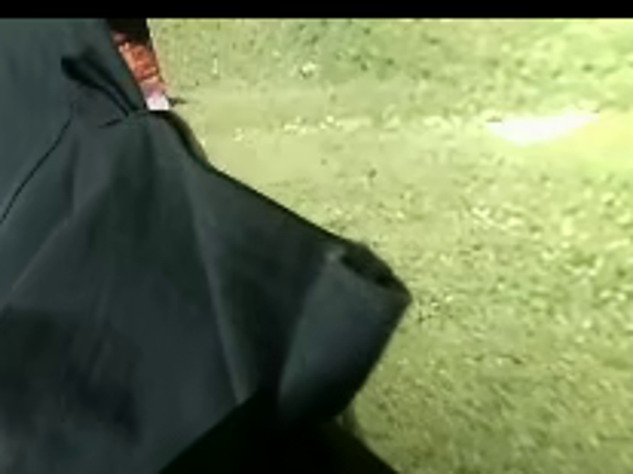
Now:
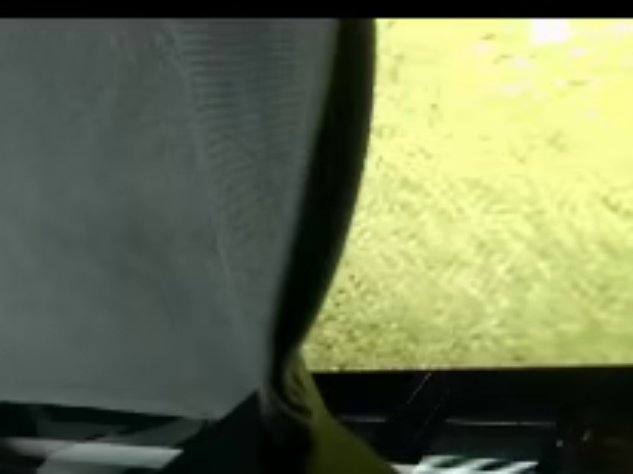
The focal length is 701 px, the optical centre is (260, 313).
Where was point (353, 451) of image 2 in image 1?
on the gripper
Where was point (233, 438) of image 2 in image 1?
on the gripper
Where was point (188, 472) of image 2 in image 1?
on the gripper
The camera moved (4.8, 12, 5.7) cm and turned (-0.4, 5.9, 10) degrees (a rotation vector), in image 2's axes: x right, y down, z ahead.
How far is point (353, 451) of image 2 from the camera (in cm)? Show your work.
In image 1: it moves with the camera, so can't triangulate
Depth ≈ 12.8 cm
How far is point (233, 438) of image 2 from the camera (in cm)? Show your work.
In image 1: it moves with the camera, so can't triangulate
Depth ≈ 13.2 cm
